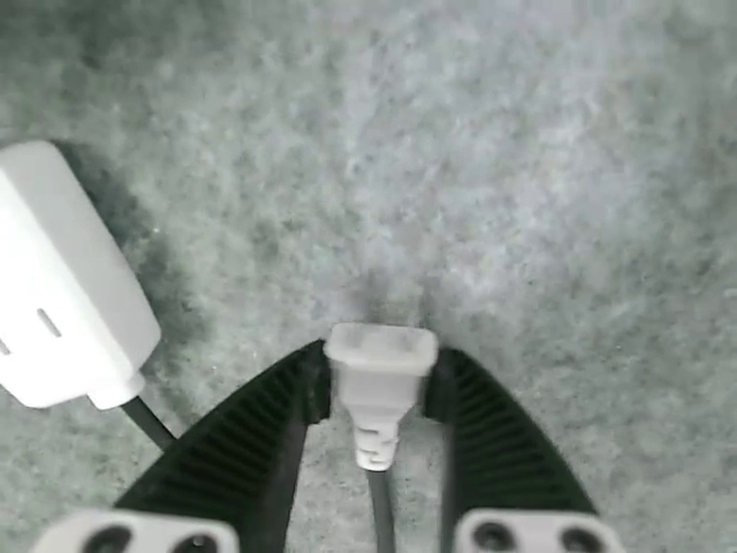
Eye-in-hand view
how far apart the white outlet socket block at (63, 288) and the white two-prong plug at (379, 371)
0.066 m.
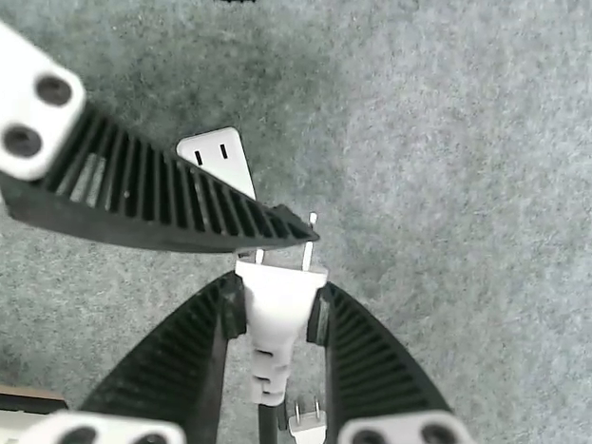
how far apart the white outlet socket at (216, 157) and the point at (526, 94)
0.184 m.
